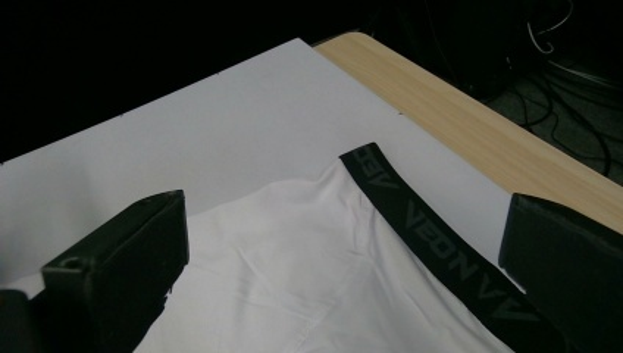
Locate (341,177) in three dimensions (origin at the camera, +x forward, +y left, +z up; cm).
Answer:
(28.2, -2.7, -0.1)

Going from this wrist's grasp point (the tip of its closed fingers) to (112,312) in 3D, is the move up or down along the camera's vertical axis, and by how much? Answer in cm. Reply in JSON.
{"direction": "down", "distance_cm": 1.8}

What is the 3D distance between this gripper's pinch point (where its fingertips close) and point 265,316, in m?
0.143

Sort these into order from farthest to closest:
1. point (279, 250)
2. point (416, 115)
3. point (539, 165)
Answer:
point (416, 115) → point (539, 165) → point (279, 250)

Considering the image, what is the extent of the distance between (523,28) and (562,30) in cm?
21.6

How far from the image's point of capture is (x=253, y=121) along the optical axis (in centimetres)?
34.6

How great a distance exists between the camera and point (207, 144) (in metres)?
0.330

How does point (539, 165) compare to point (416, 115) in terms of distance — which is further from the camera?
point (416, 115)

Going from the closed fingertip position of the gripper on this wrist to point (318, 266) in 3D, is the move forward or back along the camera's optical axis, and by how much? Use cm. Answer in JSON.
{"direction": "forward", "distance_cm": 12.3}

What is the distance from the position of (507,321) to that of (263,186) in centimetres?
20.6

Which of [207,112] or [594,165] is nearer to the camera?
[207,112]

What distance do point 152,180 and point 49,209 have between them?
3.82 inches

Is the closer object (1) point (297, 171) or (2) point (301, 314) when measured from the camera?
(2) point (301, 314)

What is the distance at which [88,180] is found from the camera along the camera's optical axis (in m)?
0.316

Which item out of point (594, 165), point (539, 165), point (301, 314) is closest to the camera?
point (301, 314)

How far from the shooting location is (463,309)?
8.08 inches

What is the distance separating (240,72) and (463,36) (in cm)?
107.1

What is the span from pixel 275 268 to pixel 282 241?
22 mm

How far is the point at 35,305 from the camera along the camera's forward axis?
0.164 feet

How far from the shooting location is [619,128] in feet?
3.717

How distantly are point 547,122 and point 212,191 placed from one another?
1345mm

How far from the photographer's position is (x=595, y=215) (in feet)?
0.865

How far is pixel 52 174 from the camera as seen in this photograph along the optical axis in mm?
326

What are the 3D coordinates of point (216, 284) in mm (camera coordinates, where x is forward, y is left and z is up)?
(235, 70, -80)

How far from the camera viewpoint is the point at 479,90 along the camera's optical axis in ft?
4.160

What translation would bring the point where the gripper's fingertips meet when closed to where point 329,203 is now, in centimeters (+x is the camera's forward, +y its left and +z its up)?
(15.6, -0.7, -1.6)

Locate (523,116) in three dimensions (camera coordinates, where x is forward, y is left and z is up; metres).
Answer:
(1.221, -0.819, 0.229)
